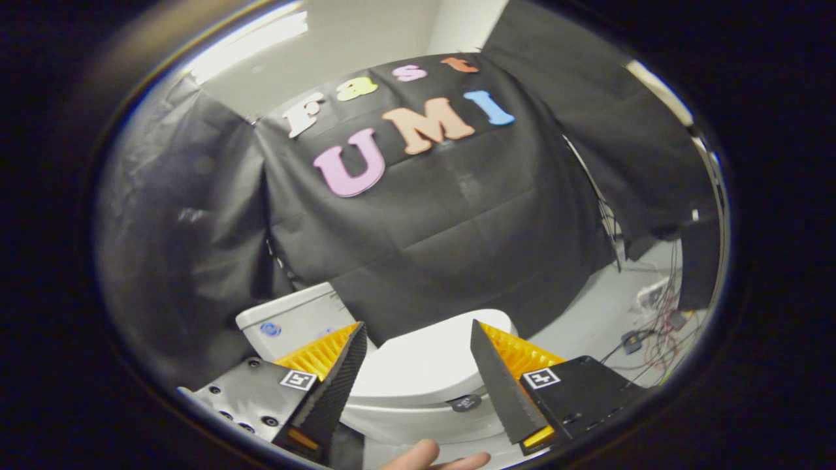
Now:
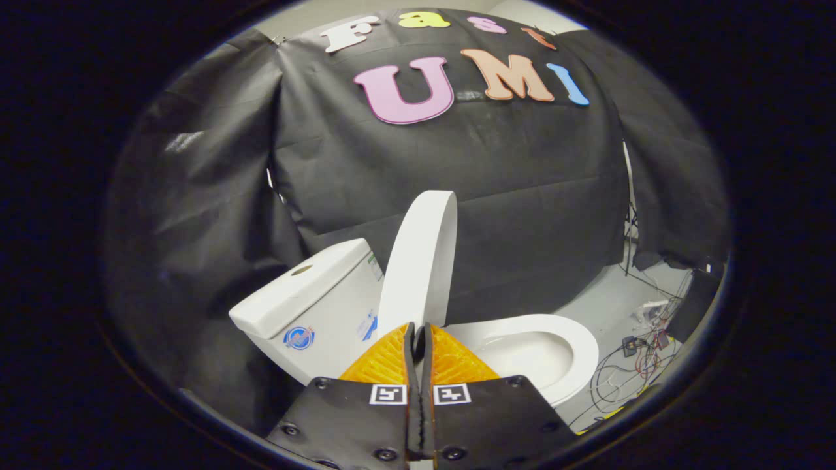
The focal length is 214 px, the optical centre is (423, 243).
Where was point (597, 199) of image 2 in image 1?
[546, 210]
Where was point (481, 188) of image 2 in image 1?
[421, 233]
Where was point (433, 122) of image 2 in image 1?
[373, 188]
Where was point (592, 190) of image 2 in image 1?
[536, 203]
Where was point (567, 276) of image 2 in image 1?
[540, 292]
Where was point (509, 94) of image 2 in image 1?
[427, 144]
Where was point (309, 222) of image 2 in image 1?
[300, 279]
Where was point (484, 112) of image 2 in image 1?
[412, 167]
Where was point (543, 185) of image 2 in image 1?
[477, 215]
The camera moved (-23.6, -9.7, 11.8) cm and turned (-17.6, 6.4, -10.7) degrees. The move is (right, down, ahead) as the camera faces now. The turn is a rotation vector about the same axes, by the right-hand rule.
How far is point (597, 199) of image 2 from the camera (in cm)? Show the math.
In image 1: (546, 210)
Lens distortion: too large to triangulate
Estimated depth ≈ 62.5 cm
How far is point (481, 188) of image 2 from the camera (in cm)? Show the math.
In image 1: (421, 233)
Lens distortion: too large to triangulate
Estimated depth ≈ 60.6 cm
